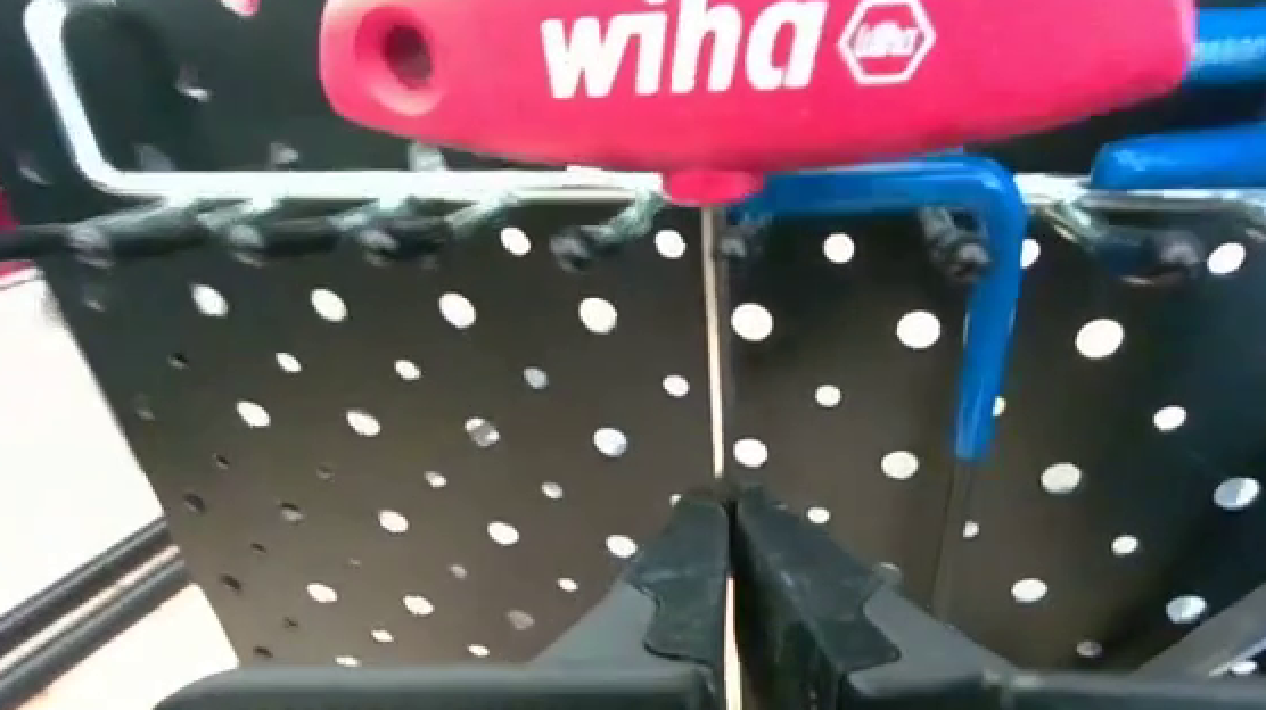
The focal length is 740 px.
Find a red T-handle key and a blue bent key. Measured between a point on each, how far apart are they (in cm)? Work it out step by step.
Red T-handle key: at (716, 76), depth ~ 6.7 cm
Blue bent key: at (959, 183), depth ~ 8.1 cm
Offset across the image ~ 2.9 cm
Depth offset = 8.1 - 6.7 = 1.4 cm
Straight-line distance = sqrt(offset across the image**2 + depth offset**2) = sqrt(2.9**2 + 1.4**2) = 3.2 cm
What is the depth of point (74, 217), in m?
0.132
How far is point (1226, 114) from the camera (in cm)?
8.4
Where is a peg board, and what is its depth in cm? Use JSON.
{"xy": [210, 333], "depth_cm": 14.0}
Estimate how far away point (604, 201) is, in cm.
10.4
